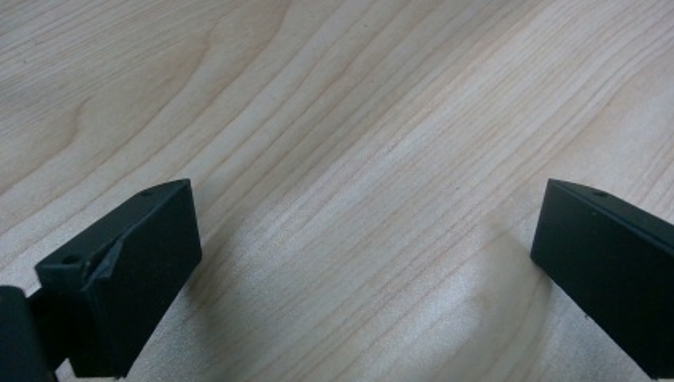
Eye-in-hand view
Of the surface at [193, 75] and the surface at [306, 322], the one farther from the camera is the surface at [193, 75].
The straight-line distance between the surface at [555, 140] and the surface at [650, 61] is 5.9 cm.
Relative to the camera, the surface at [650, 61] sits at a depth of 13.1 cm.
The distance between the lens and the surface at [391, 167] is 11.2 cm.
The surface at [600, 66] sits 13.0 cm from the camera.
